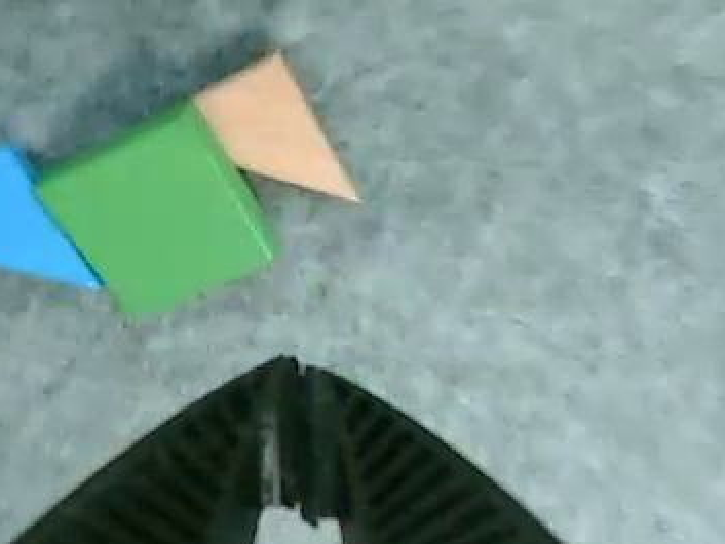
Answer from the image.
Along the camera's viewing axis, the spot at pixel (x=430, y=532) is 10 centimetres out.
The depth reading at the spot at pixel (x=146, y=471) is 10 centimetres.
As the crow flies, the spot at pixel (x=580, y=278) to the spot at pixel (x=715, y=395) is 5 centimetres.
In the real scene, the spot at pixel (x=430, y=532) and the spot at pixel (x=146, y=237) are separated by 10 centimetres, point to point.
